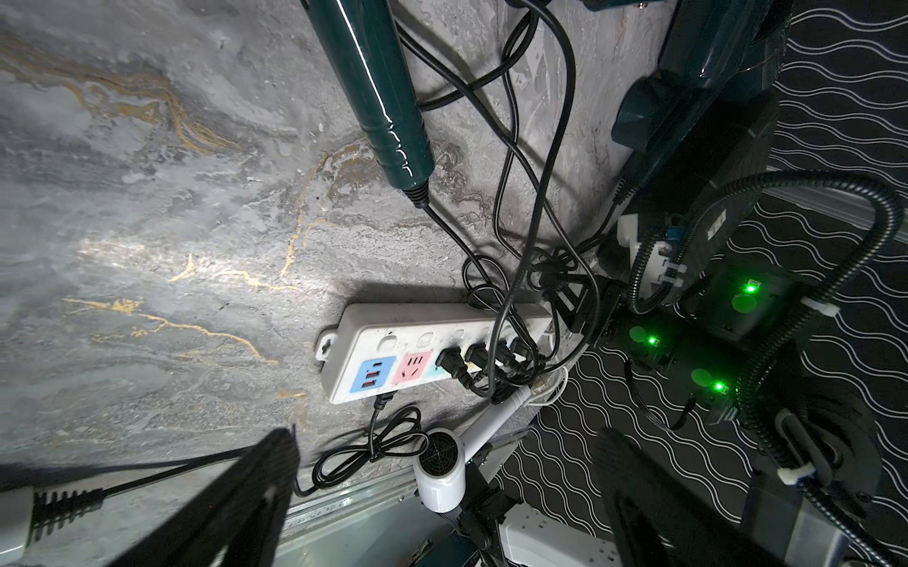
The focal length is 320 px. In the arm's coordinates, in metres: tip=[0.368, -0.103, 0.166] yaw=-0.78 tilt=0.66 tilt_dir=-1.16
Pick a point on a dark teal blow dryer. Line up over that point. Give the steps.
Dark teal blow dryer: pixel (379, 98)
Spot straight below the gripper: (296, 216)
Error right in the picture ≈ 0.046 m
Error up in the picture ≈ 0.061 m
Picture right, in the arm's axes = (cos(yaw), sin(yaw)) = (cos(-0.78), sin(-0.78)) = (0.711, -0.703)
Picture up, in the arm's axes = (-sin(yaw), cos(yaw)) = (0.703, 0.711)
Move = error right × picture right + error up × picture up = 0.046 × (0.711, -0.703) + 0.061 × (0.703, 0.711) = (0.076, 0.011) m
Target = tip + move = (0.368, -0.103) + (0.076, 0.011) = (0.444, -0.092) m
Length of the move = √(0.076² + 0.011²) = 0.077 m
Lined up to begin with (within 0.02 m)? 0.077 ≥ 0.02, so no
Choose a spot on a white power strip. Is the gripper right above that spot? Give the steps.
White power strip: pixel (353, 334)
Spot straight below the gripper: (296, 216)
Error right in the picture ≈ 0.009 m
Error up in the picture ≈ -0.086 m
Picture right, in the arm's axes = (cos(yaw), sin(yaw)) = (cos(-0.78), sin(-0.78)) = (0.711, -0.703)
Picture up, in the arm's axes = (-sin(yaw), cos(yaw)) = (0.703, 0.711)
Move = error right × picture right + error up × picture up = 0.009 × (0.711, -0.703) + (-0.086) × (0.703, 0.711) = (-0.054, -0.067) m
Target = tip + move = (0.368, -0.103) + (-0.054, -0.067) = (0.314, -0.170) m
Length of the move = √((-0.054)² + (-0.067)²) = 0.086 m
Lined up (within 0.02 m)? 0.086 ≥ 0.02, so no
